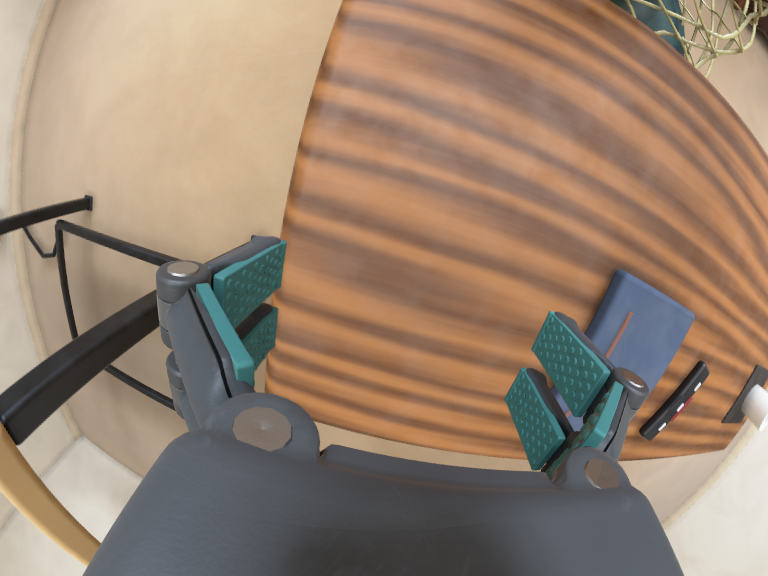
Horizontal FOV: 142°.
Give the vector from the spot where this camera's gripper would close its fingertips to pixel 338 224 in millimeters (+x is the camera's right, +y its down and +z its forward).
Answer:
(-58, -84, 185)

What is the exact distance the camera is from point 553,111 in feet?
0.825

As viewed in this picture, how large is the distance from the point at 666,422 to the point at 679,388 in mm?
71

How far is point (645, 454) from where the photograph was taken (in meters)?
0.422

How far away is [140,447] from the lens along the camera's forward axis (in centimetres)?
127.7

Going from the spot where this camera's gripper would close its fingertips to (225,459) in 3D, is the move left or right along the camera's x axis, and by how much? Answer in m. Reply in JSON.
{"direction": "left", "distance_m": 0.028}

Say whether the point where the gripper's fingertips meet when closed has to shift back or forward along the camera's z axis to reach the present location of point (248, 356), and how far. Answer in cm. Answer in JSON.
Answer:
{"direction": "back", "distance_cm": 7.7}

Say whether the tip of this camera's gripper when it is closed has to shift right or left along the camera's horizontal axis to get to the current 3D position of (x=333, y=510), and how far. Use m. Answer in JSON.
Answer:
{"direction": "left", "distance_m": 0.016}

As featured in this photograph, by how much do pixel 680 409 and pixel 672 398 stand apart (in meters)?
0.038

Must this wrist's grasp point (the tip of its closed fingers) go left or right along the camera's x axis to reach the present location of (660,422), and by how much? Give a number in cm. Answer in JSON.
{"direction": "right", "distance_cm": 49.1}

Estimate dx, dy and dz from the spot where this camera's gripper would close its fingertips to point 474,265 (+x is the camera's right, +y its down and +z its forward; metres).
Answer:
(0.085, -0.042, 0.190)

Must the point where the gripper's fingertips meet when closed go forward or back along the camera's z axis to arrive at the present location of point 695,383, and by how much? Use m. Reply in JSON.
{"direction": "forward", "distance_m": 0.202}

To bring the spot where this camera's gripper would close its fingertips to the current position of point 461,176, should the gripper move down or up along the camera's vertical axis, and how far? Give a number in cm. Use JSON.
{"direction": "up", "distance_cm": 12.9}

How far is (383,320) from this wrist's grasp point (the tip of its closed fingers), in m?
0.221

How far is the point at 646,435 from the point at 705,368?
0.540 ft

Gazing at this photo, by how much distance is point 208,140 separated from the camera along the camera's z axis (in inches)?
27.20

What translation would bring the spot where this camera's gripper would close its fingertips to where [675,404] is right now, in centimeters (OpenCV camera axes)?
(50.4, 18.8, 21.5)

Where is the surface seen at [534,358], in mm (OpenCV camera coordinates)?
(190, 89, 352)

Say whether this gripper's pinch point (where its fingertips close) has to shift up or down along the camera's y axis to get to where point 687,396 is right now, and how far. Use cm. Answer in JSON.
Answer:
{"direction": "down", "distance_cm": 17.9}

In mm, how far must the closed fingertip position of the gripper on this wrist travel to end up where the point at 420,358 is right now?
246
